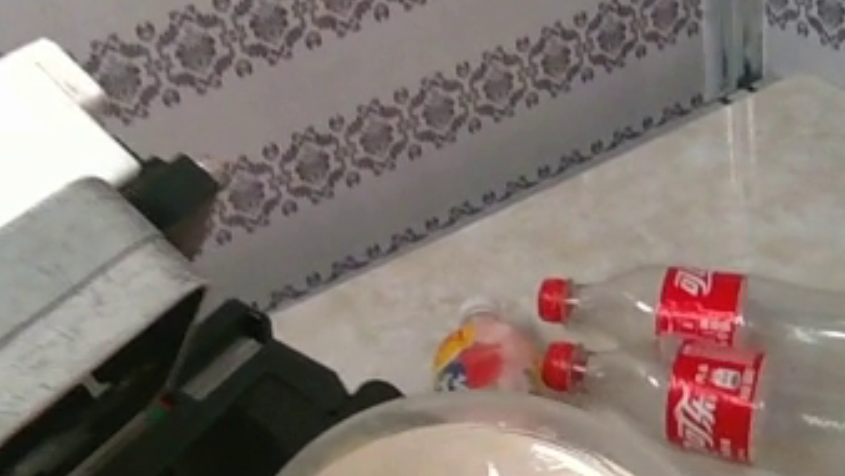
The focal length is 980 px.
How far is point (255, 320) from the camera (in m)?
0.20
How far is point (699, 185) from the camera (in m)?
0.78
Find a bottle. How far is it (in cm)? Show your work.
Location: (716, 399)
Edge pixels: (763, 465), (779, 365)
Size in the image = sqrt((779 - 763)**2 + (465 - 365)**2) = 101 px
Physical size ~ 5.6 cm
Distance from the camera = focal length * physical size / size in the image = 980 * 5.6 / 101 = 54.3 cm
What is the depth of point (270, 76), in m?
0.76
